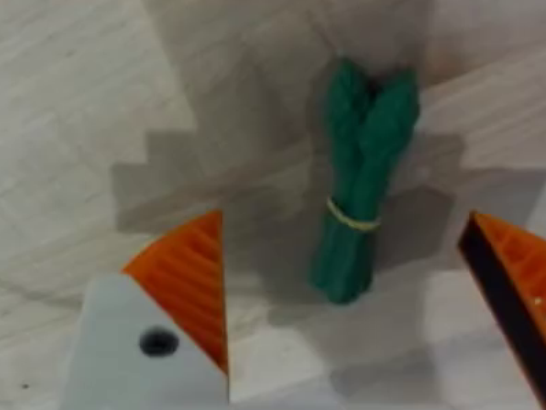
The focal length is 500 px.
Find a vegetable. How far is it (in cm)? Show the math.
Pixel: (358, 176)
Endpoints: (340, 303), (376, 78)
Size in the image = sqrt((376 - 340)^2 + (303 - 78)^2) = 228 px
True size: about 8.9 cm
Distance = focal length * true size / size in the image = 500 * 8.9 / 228 = 19.5 cm
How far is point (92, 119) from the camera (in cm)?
19.3
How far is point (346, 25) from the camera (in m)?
0.179
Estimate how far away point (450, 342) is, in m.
0.249
